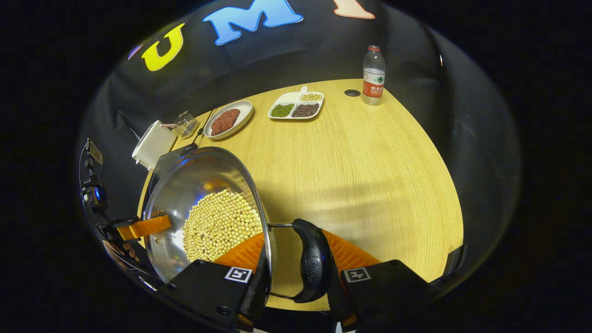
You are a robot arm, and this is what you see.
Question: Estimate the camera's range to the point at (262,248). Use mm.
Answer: 97 mm.

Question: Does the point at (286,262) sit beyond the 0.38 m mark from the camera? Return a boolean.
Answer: False

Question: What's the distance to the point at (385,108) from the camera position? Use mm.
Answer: 348 mm.

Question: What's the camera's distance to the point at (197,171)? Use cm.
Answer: 19.6 cm.

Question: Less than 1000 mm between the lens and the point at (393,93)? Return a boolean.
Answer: True

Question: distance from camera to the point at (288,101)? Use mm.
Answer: 432 mm.

